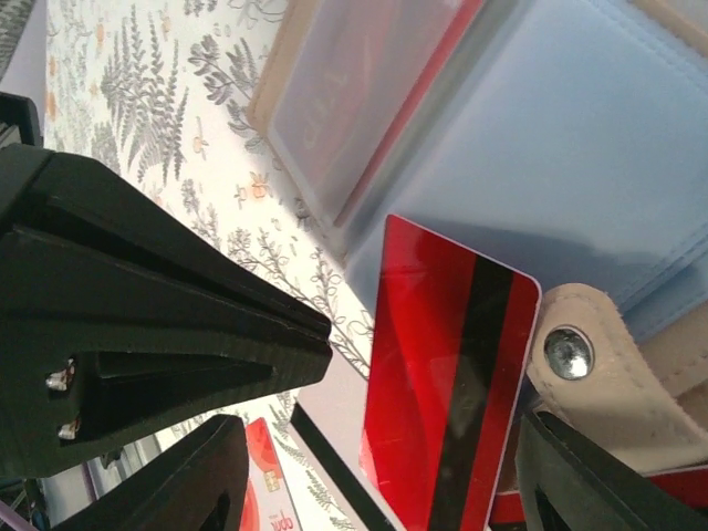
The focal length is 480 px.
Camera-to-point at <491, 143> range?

The depth is 10.4 cm.

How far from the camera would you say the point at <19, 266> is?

Depth: 9.0 cm.

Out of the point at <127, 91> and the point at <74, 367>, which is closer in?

The point at <74, 367> is in front.

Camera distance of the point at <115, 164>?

Around 34.8 cm.

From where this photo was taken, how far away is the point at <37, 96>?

About 54.0 cm.

